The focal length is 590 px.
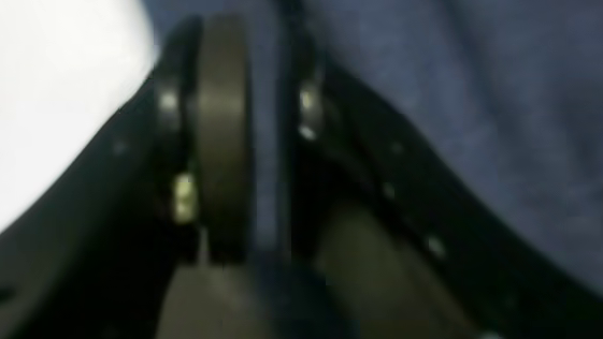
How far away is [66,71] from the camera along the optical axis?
0.152 metres

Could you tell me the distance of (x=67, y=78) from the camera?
15.2 centimetres

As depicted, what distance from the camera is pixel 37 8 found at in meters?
0.154

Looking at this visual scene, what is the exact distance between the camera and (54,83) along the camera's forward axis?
0.500 feet

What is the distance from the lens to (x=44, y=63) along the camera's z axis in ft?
0.503

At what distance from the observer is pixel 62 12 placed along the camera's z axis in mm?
152

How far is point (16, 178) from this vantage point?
0.507 feet
